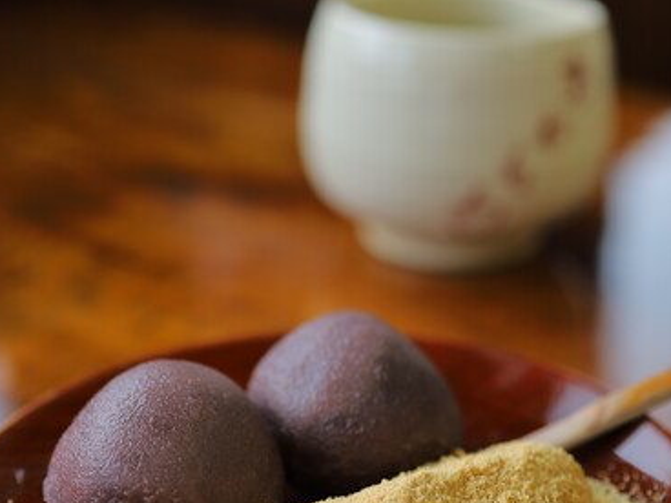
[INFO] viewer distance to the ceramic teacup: 500 millimeters
